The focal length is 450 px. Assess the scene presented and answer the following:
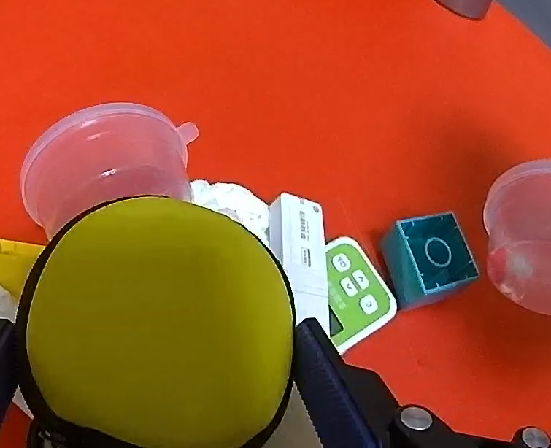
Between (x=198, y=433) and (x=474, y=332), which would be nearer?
(x=198, y=433)

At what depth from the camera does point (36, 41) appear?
22.0 cm

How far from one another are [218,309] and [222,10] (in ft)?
0.720

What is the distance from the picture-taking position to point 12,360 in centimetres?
9.3

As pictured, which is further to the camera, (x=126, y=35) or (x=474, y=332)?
(x=126, y=35)

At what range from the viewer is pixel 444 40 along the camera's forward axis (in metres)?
0.300

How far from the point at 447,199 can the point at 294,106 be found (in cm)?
9.1

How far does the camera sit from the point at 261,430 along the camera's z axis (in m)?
0.104

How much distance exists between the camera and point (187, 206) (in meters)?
0.122

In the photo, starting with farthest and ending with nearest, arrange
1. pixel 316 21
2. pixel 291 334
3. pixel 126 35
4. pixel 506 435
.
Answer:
pixel 316 21 > pixel 126 35 > pixel 506 435 > pixel 291 334

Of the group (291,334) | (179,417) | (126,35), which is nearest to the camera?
(179,417)

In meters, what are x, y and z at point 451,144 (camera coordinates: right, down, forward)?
(0.101, -0.043, 0.238)

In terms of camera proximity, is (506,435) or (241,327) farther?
(506,435)

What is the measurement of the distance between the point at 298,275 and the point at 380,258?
50 millimetres

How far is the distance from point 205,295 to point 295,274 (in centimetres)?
5.2

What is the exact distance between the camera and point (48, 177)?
0.408ft

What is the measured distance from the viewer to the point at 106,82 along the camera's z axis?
212 mm

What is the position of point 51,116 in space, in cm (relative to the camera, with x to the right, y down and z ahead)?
(-10.6, -5.3, 19.3)

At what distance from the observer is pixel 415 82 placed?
261 millimetres

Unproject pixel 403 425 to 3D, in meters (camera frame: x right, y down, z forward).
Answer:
(0.027, 0.038, 0.079)

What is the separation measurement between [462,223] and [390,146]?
0.176ft

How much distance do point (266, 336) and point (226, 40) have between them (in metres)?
0.192

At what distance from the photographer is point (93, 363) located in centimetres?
9.2
